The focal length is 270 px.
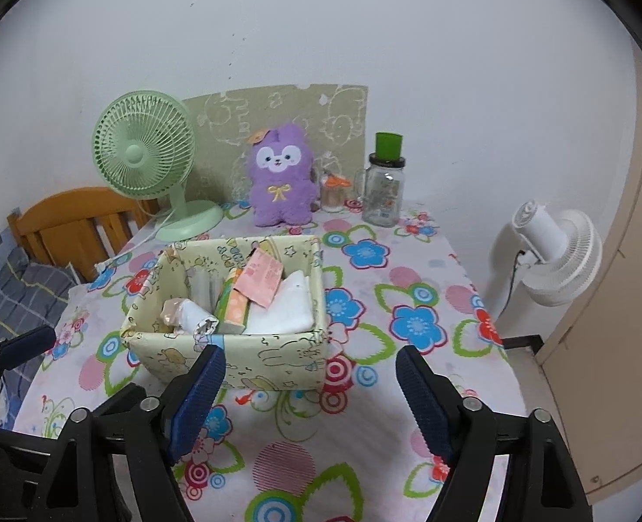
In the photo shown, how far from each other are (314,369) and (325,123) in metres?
0.520

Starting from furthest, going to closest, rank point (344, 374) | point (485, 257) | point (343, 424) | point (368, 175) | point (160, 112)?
point (485, 257) → point (368, 175) → point (160, 112) → point (344, 374) → point (343, 424)

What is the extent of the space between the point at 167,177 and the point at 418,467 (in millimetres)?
558

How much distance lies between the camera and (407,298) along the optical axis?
37.4 centimetres

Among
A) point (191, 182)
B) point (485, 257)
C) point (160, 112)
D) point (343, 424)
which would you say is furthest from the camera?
point (485, 257)

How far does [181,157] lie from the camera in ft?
1.320

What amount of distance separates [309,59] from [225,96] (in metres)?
0.205

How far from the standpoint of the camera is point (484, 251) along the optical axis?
73.7cm

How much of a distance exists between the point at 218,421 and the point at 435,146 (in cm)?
68.0

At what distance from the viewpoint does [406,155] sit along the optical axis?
1.923 ft

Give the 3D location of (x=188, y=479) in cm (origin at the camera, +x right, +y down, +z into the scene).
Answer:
(-12.5, 20.7, 16.8)

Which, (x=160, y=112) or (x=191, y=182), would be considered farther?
(x=191, y=182)

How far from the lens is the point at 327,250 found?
18.60 inches

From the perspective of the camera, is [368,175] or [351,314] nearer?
[351,314]

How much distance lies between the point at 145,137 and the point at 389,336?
485 mm

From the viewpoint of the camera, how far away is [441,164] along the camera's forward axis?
592mm

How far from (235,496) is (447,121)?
2.489ft

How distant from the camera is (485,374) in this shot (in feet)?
0.866

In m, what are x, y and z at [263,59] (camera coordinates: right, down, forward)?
(-0.119, -0.443, 0.455)

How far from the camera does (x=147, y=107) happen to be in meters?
0.323

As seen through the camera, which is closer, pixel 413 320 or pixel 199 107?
pixel 413 320

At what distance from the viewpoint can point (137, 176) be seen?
0.381 meters

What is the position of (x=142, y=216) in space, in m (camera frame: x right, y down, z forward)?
(-0.495, -0.132, 0.625)
